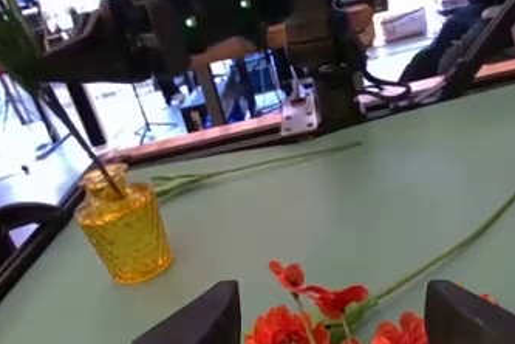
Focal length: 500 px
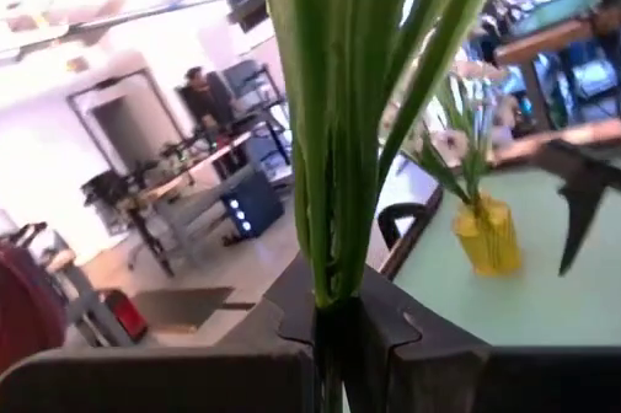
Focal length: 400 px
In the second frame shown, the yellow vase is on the right.
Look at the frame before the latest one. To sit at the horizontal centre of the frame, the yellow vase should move right.
